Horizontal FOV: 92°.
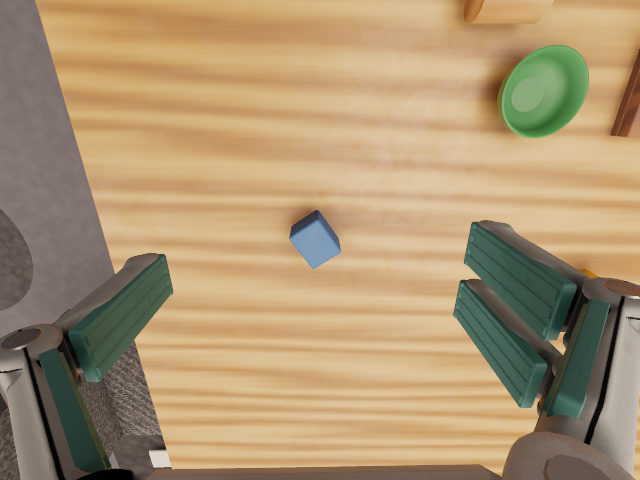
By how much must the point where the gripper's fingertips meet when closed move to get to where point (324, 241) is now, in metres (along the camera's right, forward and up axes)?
(0.008, 0.295, 0.011)

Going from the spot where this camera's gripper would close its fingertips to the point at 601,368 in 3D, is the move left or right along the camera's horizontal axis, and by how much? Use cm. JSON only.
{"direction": "right", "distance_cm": 4.9}

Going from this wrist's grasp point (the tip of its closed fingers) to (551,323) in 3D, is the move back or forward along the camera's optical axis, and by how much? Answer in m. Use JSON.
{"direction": "back", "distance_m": 0.047}

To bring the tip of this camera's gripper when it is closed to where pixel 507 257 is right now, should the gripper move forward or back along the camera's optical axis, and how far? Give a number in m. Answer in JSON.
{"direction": "back", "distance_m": 0.031}

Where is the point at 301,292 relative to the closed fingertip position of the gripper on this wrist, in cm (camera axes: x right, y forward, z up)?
(-2.9, 38.5, -7.3)

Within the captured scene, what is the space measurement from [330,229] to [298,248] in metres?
0.057

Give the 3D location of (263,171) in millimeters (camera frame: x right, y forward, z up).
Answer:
(-79, 436, 96)

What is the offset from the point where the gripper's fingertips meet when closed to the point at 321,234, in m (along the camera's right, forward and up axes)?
(0.003, 0.291, 0.021)

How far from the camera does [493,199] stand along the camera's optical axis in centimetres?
45.8

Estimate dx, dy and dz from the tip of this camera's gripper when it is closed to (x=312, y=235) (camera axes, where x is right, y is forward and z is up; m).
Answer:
(-0.009, 0.291, 0.019)

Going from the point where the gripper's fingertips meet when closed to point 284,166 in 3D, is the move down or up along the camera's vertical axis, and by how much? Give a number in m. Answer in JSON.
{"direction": "up", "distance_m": 0.115}

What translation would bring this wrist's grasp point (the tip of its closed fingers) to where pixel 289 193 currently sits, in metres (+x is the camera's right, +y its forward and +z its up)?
(-0.043, 0.319, 0.080)

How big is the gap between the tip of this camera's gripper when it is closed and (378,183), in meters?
0.340

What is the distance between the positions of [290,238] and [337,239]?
0.074 meters

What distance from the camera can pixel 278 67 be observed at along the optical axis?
38.7cm

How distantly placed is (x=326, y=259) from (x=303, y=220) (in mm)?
66

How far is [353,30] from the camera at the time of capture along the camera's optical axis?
37.3 cm

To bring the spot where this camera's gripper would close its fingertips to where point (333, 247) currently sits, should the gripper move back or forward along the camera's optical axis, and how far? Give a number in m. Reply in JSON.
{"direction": "forward", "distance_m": 0.299}

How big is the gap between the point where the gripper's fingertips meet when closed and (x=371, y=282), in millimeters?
393

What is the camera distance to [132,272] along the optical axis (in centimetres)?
10.9
